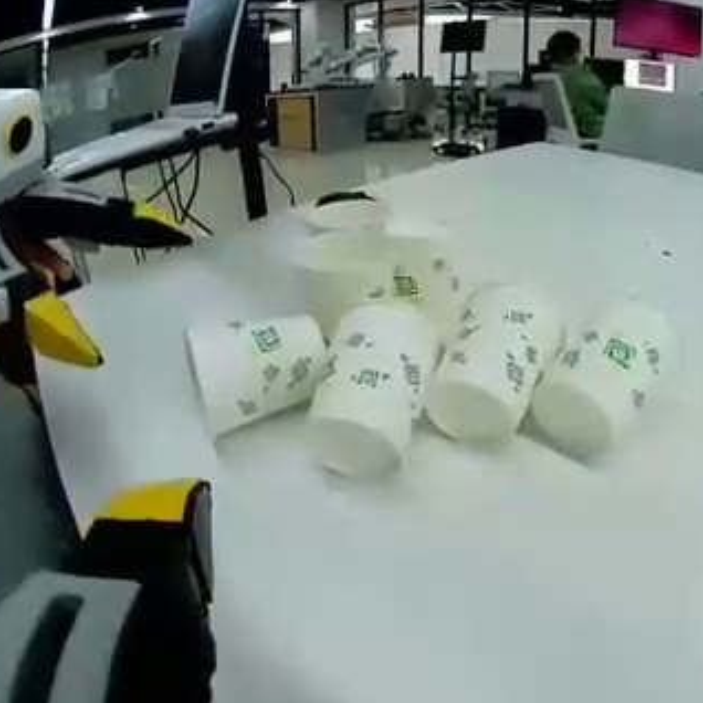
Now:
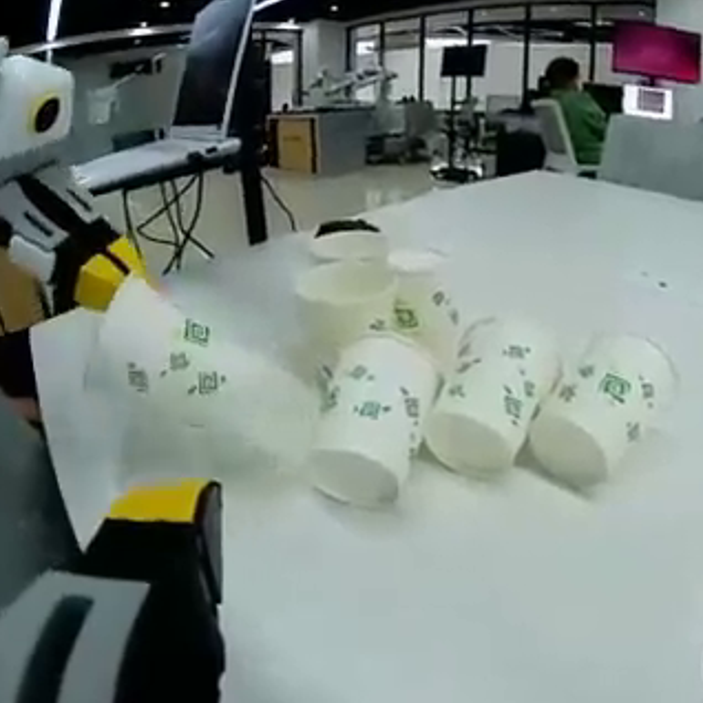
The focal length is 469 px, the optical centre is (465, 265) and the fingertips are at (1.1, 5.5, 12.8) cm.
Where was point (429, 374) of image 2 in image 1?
[430, 341]
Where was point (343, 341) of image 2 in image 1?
[342, 309]
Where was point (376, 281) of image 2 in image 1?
[376, 250]
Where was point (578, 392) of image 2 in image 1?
[581, 358]
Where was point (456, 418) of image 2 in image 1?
[457, 386]
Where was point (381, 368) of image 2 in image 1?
[380, 335]
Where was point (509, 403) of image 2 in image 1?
[512, 369]
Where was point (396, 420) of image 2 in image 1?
[395, 388]
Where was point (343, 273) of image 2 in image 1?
[342, 242]
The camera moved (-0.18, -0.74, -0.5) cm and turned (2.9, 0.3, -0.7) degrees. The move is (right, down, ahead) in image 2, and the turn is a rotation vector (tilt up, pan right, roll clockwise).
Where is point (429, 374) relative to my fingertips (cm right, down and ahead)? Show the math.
Same point in image 1: (430, 341)
Lens distortion: small
With the camera's turn undone = (430, 341) rotated by (-2.9, -0.3, 0.7) degrees = (426, 365)
Parallax in y = 365 − 374 = -9 px, too small to triangulate
Estimated depth ≈ 27.2 cm
Right of the camera ≈ -2.1 cm
Down from the camera ≈ 6.5 cm
Offset = (right, down, depth) − fingertips = (-2.1, 6.5, 27.2) − (1.1, 5.5, 12.8) = (-3.2, 1.0, 14.4) cm
Is that point where the fingertips would close? no
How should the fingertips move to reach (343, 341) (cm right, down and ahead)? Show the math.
Same point in image 1: (342, 309)
Lens distortion: small
With the camera's turn undone = (342, 309) rotated by (-2.9, -0.3, 0.7) degrees = (338, 332)
Parallax in y = 332 − 341 = -9 px, too small to triangulate
Estimated depth ≈ 30.5 cm
Right of the camera ≈ -8.2 cm
Down from the camera ≈ 5.1 cm
Offset = (right, down, depth) − fingertips = (-8.2, 5.1, 30.5) − (1.1, 5.5, 12.8) = (-9.3, -0.4, 17.7) cm
Is that point where the fingertips would close? no
